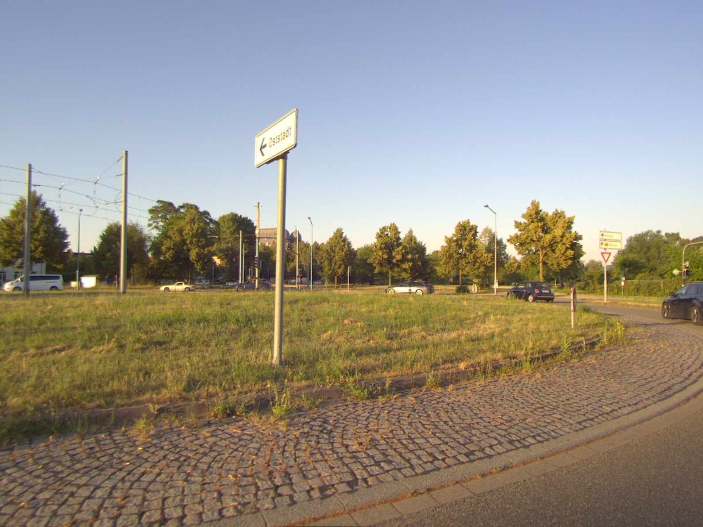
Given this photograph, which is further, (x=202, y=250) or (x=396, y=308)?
(x=202, y=250)

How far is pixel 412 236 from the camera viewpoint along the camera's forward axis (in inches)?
2744

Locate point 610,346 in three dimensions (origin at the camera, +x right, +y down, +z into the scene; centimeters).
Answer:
(496, 153, 861)

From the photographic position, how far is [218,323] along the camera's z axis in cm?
908

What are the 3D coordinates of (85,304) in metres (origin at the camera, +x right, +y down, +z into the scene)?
(-7.54, 1.11, 11.82)

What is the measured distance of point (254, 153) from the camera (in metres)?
6.06

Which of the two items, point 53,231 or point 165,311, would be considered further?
point 53,231

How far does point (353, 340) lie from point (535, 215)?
159ft

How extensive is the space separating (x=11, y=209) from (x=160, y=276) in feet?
93.7

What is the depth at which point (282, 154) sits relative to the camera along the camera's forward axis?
5.72m

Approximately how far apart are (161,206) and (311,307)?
61.1 metres

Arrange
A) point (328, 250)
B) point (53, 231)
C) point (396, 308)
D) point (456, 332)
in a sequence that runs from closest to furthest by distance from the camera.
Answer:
point (456, 332) → point (396, 308) → point (53, 231) → point (328, 250)

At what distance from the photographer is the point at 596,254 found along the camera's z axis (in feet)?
106

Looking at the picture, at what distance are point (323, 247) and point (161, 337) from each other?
214 ft

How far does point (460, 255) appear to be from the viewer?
2240 inches

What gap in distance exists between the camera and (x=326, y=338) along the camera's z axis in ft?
25.4

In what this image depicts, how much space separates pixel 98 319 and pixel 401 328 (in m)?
6.26

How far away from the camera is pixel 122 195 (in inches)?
998

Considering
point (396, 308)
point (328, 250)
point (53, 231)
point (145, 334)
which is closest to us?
point (145, 334)

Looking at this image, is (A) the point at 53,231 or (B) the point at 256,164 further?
(A) the point at 53,231

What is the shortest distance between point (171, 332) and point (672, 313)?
772 inches

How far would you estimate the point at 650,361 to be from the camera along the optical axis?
7.23 metres

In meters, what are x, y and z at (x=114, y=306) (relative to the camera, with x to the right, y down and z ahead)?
(-6.46, 1.13, 11.46)
